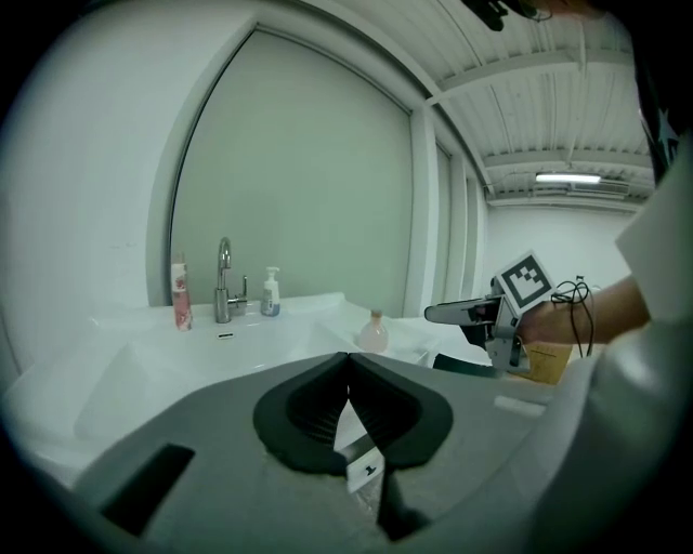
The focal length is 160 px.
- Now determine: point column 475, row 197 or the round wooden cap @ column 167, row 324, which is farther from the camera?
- no round wooden cap in this image
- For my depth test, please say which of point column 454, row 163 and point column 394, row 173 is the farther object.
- point column 454, row 163
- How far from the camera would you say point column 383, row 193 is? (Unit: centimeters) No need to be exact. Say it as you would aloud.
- one hundred nine centimetres
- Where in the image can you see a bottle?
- column 374, row 333
